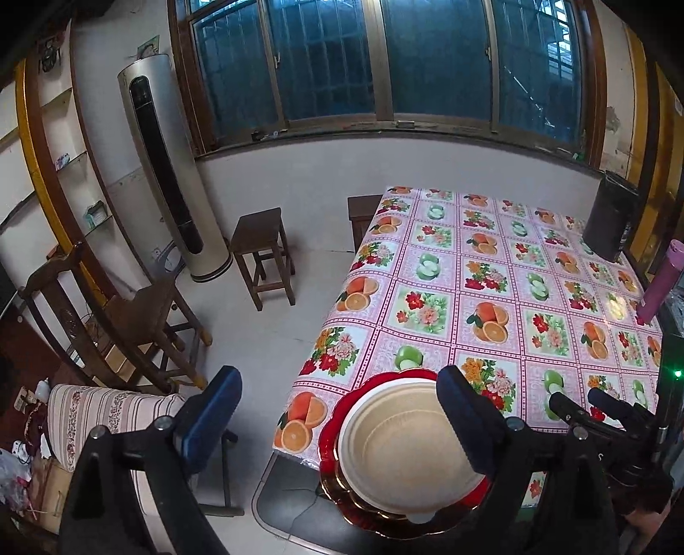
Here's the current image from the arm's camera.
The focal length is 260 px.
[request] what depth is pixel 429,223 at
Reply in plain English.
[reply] That's 0.65m.
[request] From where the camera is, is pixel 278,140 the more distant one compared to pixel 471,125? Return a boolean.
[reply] True
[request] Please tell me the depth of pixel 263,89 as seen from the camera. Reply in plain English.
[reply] The depth is 1.30m.
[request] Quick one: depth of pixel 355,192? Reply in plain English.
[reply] Depth: 1.55m.
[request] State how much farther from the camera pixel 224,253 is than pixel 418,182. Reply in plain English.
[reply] Depth difference is 0.52m.
